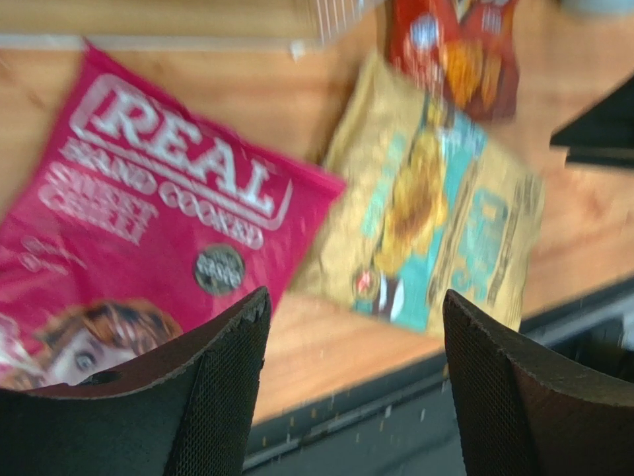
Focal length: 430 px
<question>Need depth of the spot at pixel x=531, y=437 from the camera.
A) 68 mm B) 40 mm C) 196 mm D) 116 mm</question>
<answer>A</answer>
<question>Need depth of the spot at pixel x=438, y=428 from the camera.
A) 437 mm B) 770 mm</question>
<answer>A</answer>
<question>Need depth of the spot at pixel x=137, y=335 from the camera.
A) 269 mm B) 175 mm</question>
<answer>A</answer>
<question>Need depth of the spot at pixel x=108, y=185 from the camera.
A) 183 mm B) 266 mm</question>
<answer>B</answer>
<question>Need depth of the spot at pixel x=43, y=203 from the camera.
A) 44 mm B) 256 mm C) 142 mm D) 79 mm</question>
<answer>B</answer>
<question>Need depth of the spot at pixel x=37, y=72 from the camera.
A) 287 mm B) 155 mm</question>
<answer>A</answer>
<question>Estimate the distance from the camera to the spot at pixel x=78, y=93.
A) 278 mm B) 138 mm C) 97 mm D) 196 mm</question>
<answer>A</answer>
